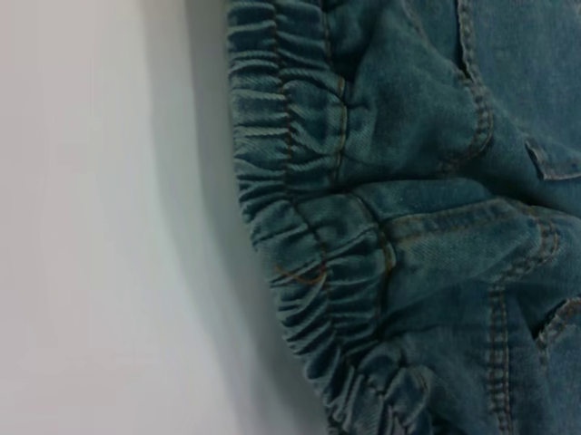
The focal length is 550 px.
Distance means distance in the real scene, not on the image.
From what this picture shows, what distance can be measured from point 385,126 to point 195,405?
11.4 cm

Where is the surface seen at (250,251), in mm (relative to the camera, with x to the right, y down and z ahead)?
(-11, 11, 185)

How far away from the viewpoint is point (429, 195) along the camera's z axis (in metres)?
0.21

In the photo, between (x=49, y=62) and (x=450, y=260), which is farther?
(x=450, y=260)

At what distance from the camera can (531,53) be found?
0.28 m

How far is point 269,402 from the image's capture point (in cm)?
18.1

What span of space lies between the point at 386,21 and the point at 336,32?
0.068 feet

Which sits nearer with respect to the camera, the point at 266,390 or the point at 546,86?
the point at 266,390

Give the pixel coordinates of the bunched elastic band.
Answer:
(300, 227)

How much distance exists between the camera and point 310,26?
193 mm

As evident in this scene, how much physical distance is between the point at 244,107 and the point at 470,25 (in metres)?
0.14

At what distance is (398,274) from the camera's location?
7.67 inches

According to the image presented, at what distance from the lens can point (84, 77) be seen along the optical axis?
164mm

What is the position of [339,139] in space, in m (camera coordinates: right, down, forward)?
(0.019, -0.028, 0.192)

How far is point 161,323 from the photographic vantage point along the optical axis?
0.17 m

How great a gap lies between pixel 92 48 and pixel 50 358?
90 mm

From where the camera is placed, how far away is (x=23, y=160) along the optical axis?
15.2cm

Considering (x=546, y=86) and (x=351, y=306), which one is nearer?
(x=351, y=306)
